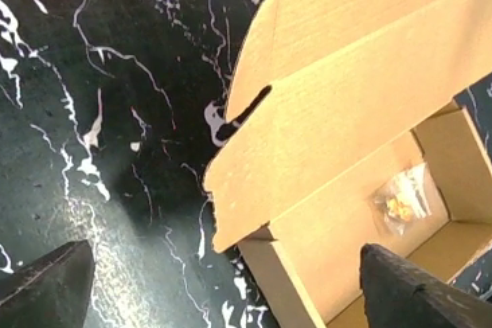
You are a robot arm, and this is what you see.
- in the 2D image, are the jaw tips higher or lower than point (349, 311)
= higher
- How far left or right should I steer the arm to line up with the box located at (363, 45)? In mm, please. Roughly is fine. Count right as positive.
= +67
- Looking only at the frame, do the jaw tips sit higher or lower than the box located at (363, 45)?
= lower
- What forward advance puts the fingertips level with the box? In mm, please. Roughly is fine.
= 137
